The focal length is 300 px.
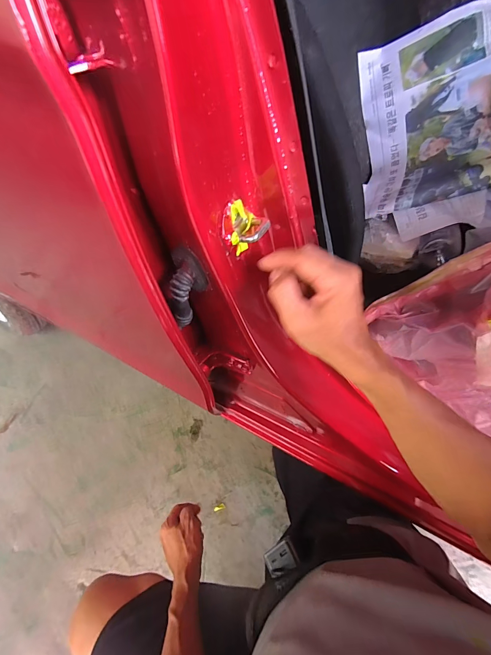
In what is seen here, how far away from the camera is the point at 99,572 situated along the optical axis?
72.7 cm

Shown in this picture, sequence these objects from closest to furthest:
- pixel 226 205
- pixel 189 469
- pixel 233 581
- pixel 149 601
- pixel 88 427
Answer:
1. pixel 226 205
2. pixel 149 601
3. pixel 233 581
4. pixel 189 469
5. pixel 88 427

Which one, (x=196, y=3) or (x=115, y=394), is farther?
(x=115, y=394)

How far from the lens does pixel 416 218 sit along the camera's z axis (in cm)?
52.1

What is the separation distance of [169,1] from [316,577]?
0.56 metres

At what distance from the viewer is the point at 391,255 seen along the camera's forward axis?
55.5 cm

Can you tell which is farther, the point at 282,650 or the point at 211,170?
the point at 282,650

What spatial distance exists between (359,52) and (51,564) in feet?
4.12

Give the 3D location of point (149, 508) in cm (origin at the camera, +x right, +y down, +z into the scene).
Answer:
(-25.7, 48.3, 80.4)

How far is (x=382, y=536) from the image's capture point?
477 mm

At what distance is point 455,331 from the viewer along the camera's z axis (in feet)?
1.30

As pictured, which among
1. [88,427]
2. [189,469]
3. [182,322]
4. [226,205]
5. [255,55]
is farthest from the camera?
[88,427]

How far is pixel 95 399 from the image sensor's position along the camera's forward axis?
39.86 inches

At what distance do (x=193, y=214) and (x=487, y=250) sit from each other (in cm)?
41.4

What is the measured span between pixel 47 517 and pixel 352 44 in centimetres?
122.5

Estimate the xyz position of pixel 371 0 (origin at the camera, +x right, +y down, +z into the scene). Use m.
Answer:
(0.213, -0.552, 0.509)

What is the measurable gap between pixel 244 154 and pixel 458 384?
387 mm

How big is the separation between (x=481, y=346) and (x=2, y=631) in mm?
1104

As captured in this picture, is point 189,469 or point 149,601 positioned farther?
point 189,469

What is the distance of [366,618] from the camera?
0.910ft

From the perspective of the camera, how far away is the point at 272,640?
337mm

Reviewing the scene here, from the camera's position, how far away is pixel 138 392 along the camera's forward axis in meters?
1.03

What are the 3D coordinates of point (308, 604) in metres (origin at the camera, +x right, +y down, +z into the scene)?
(0.072, 0.316, 0.343)
